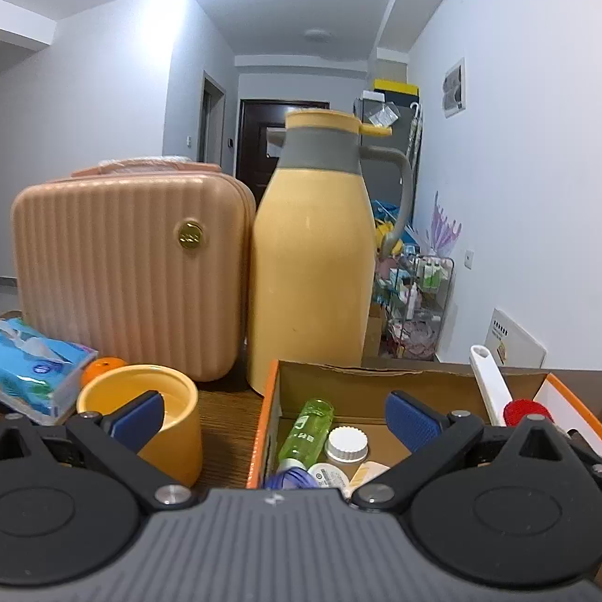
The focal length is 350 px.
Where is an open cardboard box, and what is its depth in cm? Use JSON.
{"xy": [370, 379], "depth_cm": 32.9}
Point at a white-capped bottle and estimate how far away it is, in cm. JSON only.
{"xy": [346, 445], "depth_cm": 29.3}
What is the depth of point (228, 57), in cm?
340.1
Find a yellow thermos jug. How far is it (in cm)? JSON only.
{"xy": [309, 257], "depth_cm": 33.0}
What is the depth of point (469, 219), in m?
1.615
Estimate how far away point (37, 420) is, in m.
0.276
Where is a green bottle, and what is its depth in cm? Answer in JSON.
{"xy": [307, 429], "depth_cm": 29.0}
